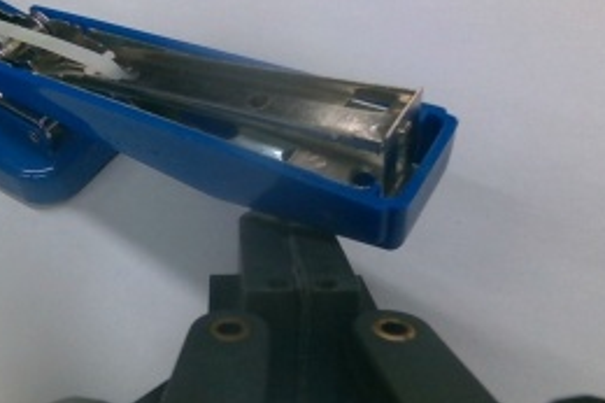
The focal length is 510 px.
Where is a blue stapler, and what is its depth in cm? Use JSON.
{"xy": [38, 92], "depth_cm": 11.5}
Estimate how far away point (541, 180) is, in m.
0.136
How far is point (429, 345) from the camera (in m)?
0.065
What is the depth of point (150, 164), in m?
0.099
